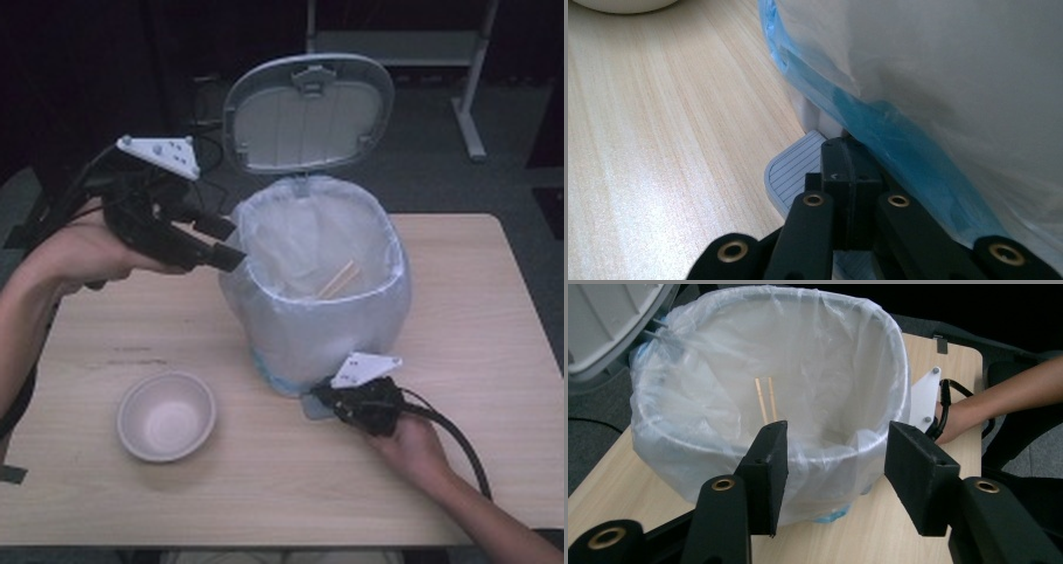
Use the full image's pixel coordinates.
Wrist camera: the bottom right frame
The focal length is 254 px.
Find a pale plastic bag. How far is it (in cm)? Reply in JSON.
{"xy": [743, 389], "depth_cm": 34.0}
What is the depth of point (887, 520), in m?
0.371
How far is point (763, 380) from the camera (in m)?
0.351
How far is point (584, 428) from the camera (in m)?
1.232
